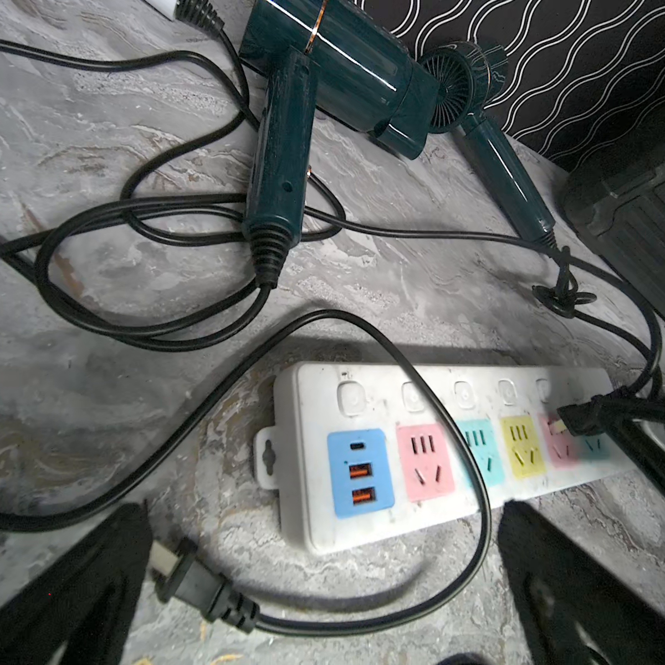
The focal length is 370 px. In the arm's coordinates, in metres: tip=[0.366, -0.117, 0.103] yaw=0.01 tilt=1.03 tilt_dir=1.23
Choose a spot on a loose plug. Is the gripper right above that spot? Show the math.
Loose plug: at (194, 580)
Spot straight below the gripper: (223, 520)
Error right in the picture ≈ -0.015 m
Error up in the picture ≈ -0.017 m
Picture right, in the arm's axes = (cos(yaw), sin(yaw)) = (cos(0.01), sin(0.01)) = (1.000, 0.010)
Picture up, in the arm's axes = (-sin(yaw), cos(yaw)) = (-0.010, 1.000)
Move = error right · picture right + error up · picture up = -0.015 · (1.000, 0.010) + (-0.017) · (-0.010, 1.000) = (-0.015, -0.017) m
New position = tip + move = (0.366, -0.117) + (-0.015, -0.017) = (0.351, -0.134) m
Distance to move = √((-0.015)² + (-0.017)²) = 0.023 m
Lined up (within 0.02 m)? 0.023 ≥ 0.02, so no
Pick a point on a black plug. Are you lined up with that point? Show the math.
Black plug: at (574, 419)
Spot straight below the gripper: (223, 520)
Error right in the picture ≈ 0.216 m
Error up in the picture ≈ 0.056 m
Picture right, in the arm's axes = (cos(yaw), sin(yaw)) = (cos(0.01), sin(0.01)) = (1.000, 0.010)
Picture up, in the arm's axes = (-sin(yaw), cos(yaw)) = (-0.010, 1.000)
Move = error right · picture right + error up · picture up = 0.216 · (1.000, 0.010) + 0.056 · (-0.010, 1.000) = (0.215, 0.058) m
New position = tip + move = (0.366, -0.117) + (0.215, 0.058) = (0.581, -0.059) m
Distance to move = √(0.215² + 0.058²) = 0.223 m
Lined up (within 0.02 m)? 0.223 ≥ 0.02, so no
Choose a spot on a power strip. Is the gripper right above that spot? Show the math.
Power strip: at (308, 392)
Spot straight below the gripper: (223, 520)
Error right in the picture ≈ 0.026 m
Error up in the picture ≈ 0.052 m
Picture right, in the arm's axes = (cos(yaw), sin(yaw)) = (cos(0.01), sin(0.01)) = (1.000, 0.010)
Picture up, in the arm's axes = (-sin(yaw), cos(yaw)) = (-0.010, 1.000)
Move = error right · picture right + error up · picture up = 0.026 · (1.000, 0.010) + 0.052 · (-0.010, 1.000) = (0.025, 0.052) m
New position = tip + move = (0.366, -0.117) + (0.025, 0.052) = (0.391, -0.065) m
Distance to move = √(0.025² + 0.052²) = 0.058 m
Lined up (within 0.02 m)? 0.058 ≥ 0.02, so no
